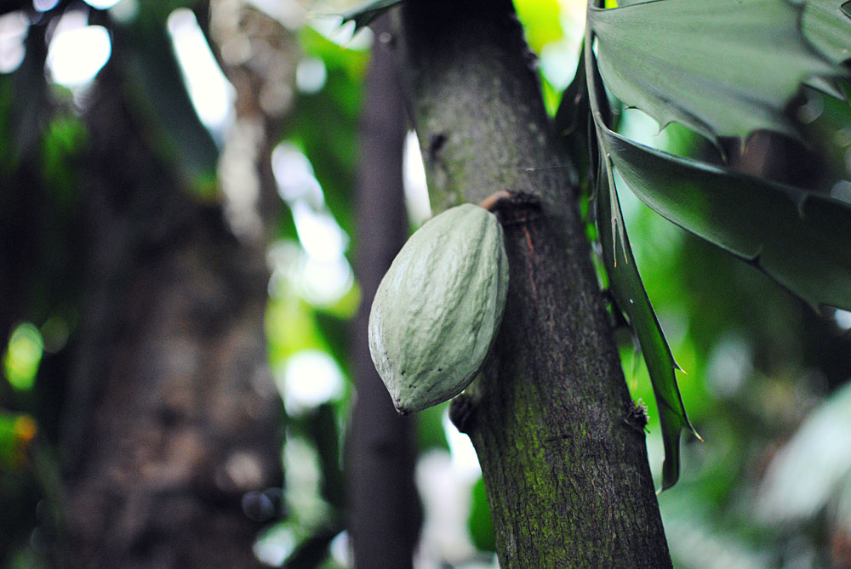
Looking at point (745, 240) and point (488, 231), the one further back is point (488, 231).
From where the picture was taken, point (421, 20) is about 64.5 centimetres away.
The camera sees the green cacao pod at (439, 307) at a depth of 49.8 centimetres.
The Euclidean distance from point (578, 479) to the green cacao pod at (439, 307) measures 14.1 centimetres.
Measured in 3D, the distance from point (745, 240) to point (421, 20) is 33.6 centimetres.
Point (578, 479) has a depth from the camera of 48.2 centimetres.
